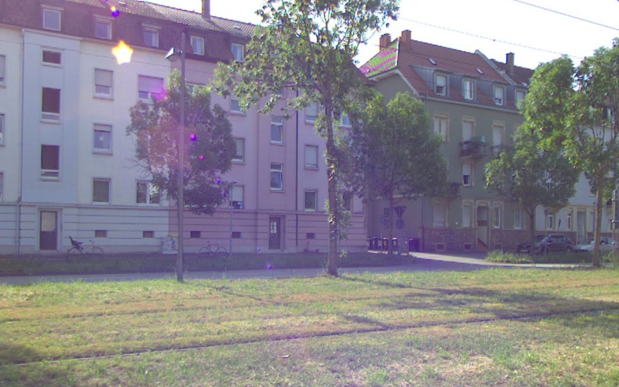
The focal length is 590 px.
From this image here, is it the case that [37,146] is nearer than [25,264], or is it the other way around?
[25,264]

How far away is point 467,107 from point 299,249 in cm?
2372

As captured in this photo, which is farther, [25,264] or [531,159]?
[531,159]

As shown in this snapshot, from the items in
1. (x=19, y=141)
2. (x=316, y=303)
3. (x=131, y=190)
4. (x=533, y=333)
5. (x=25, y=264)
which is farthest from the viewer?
(x=131, y=190)

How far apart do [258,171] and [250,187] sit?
3.96 ft

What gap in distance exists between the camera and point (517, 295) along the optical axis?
38.7 ft

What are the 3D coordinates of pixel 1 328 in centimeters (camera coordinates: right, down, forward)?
(-401, 168, 720)

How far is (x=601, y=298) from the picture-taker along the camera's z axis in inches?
458

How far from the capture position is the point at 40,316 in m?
8.22

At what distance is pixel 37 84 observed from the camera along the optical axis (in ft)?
105

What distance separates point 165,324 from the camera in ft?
24.9

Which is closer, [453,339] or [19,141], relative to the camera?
[453,339]

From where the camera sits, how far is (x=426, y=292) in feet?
40.5

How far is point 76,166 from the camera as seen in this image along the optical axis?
33.0m

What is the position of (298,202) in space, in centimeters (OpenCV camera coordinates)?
(-88, 64, 4188)

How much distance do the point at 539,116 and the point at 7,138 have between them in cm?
2662

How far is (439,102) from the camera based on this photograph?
50.5 meters

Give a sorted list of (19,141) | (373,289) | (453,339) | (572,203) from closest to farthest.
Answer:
(453,339) → (373,289) → (19,141) → (572,203)

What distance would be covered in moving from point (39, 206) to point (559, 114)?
26.6m

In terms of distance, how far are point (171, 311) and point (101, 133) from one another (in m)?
27.9

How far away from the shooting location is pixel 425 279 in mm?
15513

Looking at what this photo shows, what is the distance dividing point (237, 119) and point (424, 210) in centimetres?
1805

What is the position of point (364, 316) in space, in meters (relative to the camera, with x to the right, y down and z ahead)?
(0.81, 1.78, 8.88)
